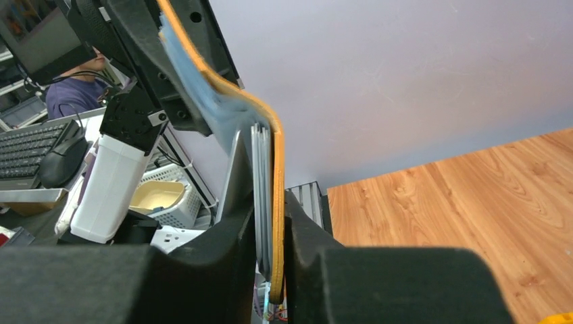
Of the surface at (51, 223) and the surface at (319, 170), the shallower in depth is the surface at (319, 170).
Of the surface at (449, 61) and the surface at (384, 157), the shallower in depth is the surface at (449, 61).
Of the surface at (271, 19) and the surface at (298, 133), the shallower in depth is the surface at (271, 19).
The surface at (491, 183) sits 23 inches from the camera.
